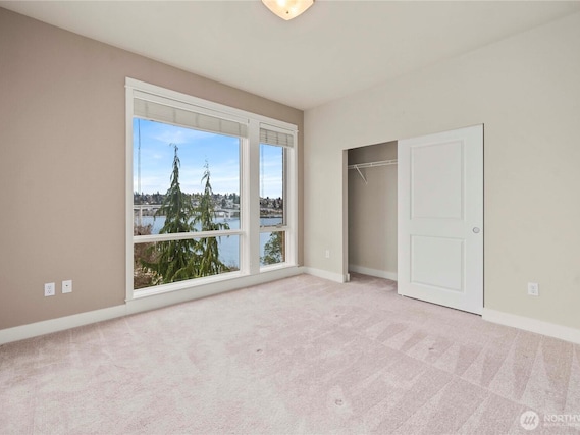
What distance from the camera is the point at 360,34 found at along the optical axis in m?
2.69

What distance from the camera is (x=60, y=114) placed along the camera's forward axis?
2.62 m

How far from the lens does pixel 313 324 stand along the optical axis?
278 centimetres

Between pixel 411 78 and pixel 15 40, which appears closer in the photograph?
pixel 15 40

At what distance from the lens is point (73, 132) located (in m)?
2.69

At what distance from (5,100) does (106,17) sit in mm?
1103

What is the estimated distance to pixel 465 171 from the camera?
308cm

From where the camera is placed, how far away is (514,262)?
9.08 ft

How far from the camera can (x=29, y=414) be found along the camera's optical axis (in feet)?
5.12

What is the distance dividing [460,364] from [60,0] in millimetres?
4185

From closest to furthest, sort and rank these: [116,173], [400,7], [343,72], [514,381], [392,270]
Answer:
[514,381], [400,7], [116,173], [343,72], [392,270]

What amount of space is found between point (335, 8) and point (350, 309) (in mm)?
2904

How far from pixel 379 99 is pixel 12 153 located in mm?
3980

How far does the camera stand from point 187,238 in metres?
3.65

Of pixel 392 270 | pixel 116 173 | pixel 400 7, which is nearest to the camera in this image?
pixel 400 7

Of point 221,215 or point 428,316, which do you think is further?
point 221,215

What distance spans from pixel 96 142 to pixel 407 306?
3.79 m

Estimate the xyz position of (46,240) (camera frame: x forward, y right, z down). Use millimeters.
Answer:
(2551, -2211, 214)

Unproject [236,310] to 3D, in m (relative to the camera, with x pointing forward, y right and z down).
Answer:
(3.16, -0.59, 1.04)

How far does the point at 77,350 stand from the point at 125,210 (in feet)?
4.51

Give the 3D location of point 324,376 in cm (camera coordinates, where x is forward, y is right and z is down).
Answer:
(193, 23, 108)

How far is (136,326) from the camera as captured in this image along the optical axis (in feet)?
8.94

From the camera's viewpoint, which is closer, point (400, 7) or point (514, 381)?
point (514, 381)
